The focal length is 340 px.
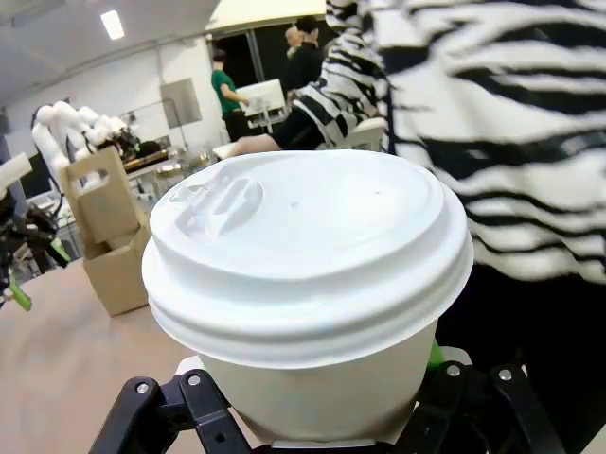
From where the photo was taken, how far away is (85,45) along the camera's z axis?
3985 millimetres

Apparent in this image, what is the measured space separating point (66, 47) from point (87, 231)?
5318mm

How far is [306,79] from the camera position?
269.8 centimetres

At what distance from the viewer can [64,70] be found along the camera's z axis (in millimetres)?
4558

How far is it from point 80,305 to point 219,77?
4090 millimetres

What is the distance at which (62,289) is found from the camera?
1.897ft

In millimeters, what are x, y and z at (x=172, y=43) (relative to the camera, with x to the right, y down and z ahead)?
(-2383, -3495, 5302)

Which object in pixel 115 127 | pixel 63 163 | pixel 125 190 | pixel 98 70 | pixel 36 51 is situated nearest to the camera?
pixel 125 190

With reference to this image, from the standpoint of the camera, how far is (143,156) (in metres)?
2.050

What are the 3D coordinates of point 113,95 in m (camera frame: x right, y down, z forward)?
(-3.423, -2.511, 5.192)

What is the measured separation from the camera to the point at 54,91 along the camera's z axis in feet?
15.505

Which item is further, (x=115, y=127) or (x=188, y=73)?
(x=188, y=73)

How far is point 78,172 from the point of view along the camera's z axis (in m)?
0.443

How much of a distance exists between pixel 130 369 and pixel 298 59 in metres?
2.820

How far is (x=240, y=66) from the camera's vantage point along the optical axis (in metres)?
5.958

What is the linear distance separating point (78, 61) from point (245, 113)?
3.351 meters

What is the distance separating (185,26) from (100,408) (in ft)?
19.985

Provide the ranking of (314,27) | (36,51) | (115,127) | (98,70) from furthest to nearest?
(98,70)
(36,51)
(314,27)
(115,127)

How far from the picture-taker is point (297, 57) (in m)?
2.641

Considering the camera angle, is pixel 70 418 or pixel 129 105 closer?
pixel 70 418

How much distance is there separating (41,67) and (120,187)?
574.4 cm

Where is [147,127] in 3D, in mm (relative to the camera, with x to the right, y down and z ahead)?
(-2837, -1950, 5622)

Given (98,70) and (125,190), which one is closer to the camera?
(125,190)
